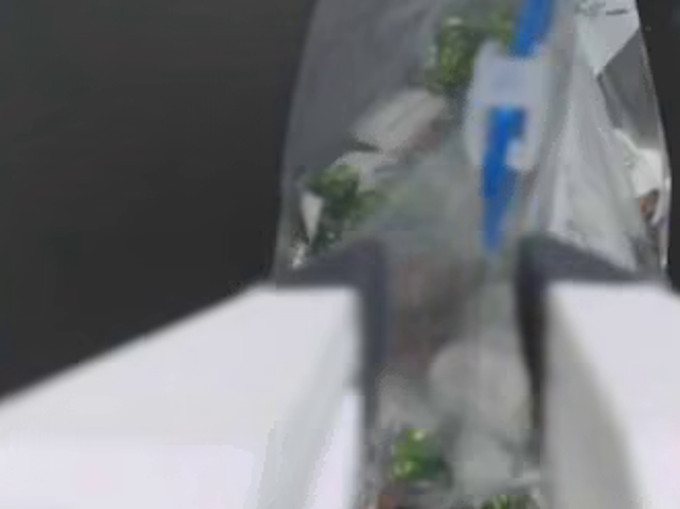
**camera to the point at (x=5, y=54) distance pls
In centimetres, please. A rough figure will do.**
36 centimetres from the camera.

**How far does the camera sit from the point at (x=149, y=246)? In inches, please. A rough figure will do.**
Around 13 inches.

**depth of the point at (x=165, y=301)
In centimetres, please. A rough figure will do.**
That's 31 centimetres.

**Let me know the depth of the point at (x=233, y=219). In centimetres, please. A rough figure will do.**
Its depth is about 32 centimetres.

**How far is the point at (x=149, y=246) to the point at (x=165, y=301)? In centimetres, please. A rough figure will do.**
About 2 centimetres apart.

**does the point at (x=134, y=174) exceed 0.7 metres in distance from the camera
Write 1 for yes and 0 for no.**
0

